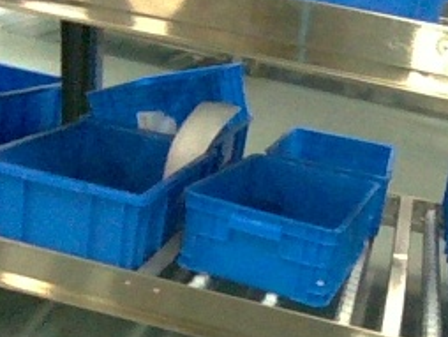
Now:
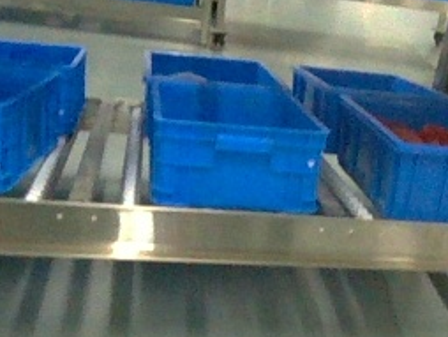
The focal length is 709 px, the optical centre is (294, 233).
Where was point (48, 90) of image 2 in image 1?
[367, 205]
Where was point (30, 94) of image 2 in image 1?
[356, 212]
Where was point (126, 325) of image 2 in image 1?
out of view
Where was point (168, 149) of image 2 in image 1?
out of view
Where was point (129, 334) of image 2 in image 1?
out of view
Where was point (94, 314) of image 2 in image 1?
out of view
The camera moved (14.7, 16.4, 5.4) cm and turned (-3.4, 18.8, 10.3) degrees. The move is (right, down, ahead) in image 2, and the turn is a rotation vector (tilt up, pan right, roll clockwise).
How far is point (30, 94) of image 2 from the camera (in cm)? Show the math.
Match in image 1: (356, 212)
Lens distortion: small
Without the rotation = (356, 212) rotated by (3.4, -18.8, -10.3) degrees = (112, 179)
Shift in y = 179 - 94 = 85 px
Pixels from centre = 179 - 233 = -54 px
Depth = (focal length * move down - pixels from centre * move ahead) / shift = (709 * 16.4 - (-54) * 5.4) / 85 = (11627.6 - (-291.6)) / 85 = 11919.2 / 85 = 140.2 cm
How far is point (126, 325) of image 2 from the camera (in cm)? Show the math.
Match in image 1: out of view, so can't triangulate
Estimated depth ~ 151.7 cm
